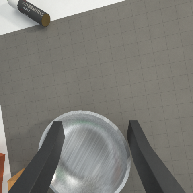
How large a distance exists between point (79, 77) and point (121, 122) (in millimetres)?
70

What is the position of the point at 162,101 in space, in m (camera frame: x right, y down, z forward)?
(0.068, 0.005, 0.128)

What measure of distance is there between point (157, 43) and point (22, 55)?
156mm

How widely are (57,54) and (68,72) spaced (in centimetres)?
2.5

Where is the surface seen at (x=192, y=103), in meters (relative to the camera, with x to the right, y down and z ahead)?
(0.096, 0.007, 0.123)

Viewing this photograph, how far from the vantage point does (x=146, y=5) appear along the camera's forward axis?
0.13 m

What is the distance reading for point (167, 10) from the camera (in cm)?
12.6

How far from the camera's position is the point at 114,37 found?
0.445 ft

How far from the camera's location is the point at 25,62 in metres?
0.15

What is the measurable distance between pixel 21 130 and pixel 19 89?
5.1 cm

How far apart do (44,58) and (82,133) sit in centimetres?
9.8

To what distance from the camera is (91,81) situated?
140 mm

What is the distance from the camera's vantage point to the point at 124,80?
0.440ft

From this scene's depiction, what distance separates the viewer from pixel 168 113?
4.99 inches

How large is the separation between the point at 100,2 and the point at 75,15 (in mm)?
32

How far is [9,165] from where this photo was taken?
0.16 metres

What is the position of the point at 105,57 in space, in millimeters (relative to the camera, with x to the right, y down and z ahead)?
(10, -43, 137)

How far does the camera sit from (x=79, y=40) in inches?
5.61
